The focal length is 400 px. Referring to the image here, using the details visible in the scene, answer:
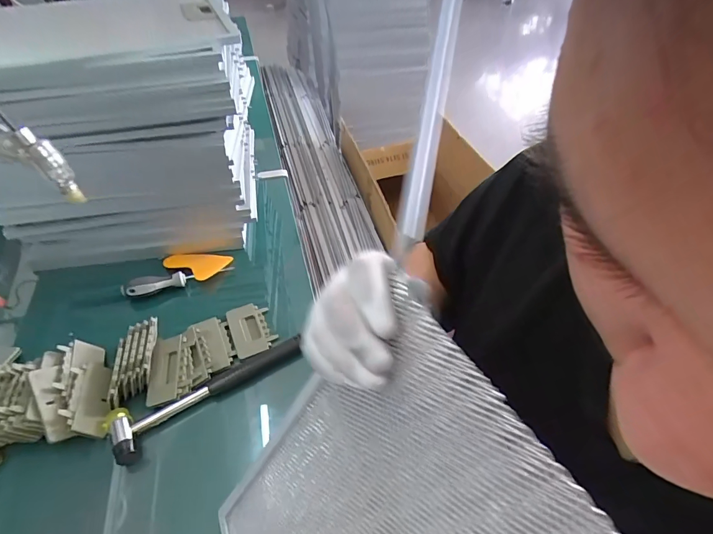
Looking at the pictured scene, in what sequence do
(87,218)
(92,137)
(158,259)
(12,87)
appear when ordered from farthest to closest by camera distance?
1. (158,259)
2. (87,218)
3. (92,137)
4. (12,87)

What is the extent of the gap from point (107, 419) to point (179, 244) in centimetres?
27.9

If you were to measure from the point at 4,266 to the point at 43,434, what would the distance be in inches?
46.37

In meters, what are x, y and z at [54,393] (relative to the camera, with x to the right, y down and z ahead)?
(-0.337, 0.141, 0.447)

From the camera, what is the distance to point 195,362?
0.51 meters

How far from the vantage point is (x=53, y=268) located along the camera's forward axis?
0.64 m

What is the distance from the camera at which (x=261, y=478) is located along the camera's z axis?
0.34m

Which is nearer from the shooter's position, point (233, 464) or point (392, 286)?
point (392, 286)

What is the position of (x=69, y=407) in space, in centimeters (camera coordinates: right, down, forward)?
(-31.6, 15.5, 44.0)

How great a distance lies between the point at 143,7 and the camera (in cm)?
54.7

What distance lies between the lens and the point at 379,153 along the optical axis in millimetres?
1155

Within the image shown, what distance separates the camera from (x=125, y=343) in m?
0.49

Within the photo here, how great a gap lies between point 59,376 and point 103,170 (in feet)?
0.86

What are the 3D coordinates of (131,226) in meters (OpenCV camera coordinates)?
(-0.341, -0.061, 0.606)

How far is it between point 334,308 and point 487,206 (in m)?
0.17

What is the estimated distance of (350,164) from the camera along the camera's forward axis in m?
1.12

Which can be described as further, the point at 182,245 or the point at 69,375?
the point at 182,245

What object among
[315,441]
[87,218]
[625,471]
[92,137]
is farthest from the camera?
[87,218]

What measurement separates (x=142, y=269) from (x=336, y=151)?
633mm

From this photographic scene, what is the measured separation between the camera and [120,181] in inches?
21.42

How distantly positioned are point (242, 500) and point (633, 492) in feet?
1.01

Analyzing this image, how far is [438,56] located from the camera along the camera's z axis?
10.59 inches

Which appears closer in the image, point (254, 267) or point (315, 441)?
point (315, 441)
